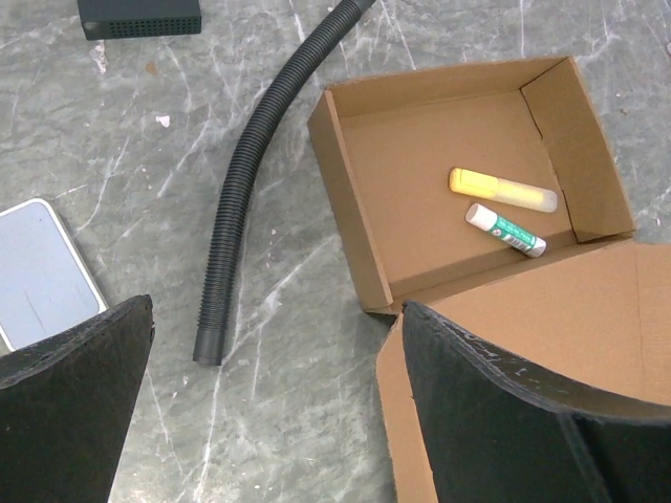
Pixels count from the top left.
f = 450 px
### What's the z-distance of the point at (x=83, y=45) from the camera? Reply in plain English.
The point at (x=83, y=45) appears at a camera distance of 0.371 m.

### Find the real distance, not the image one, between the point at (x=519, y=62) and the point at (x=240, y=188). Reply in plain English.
As the crow flies, the point at (x=519, y=62) to the point at (x=240, y=188) is 0.289 m.

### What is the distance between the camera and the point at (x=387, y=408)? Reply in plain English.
Looking through the camera, the point at (x=387, y=408) is about 0.312 m away.

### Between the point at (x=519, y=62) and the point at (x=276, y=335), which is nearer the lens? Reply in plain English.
Of the point at (x=276, y=335) and the point at (x=519, y=62), nearest the camera position is the point at (x=276, y=335).

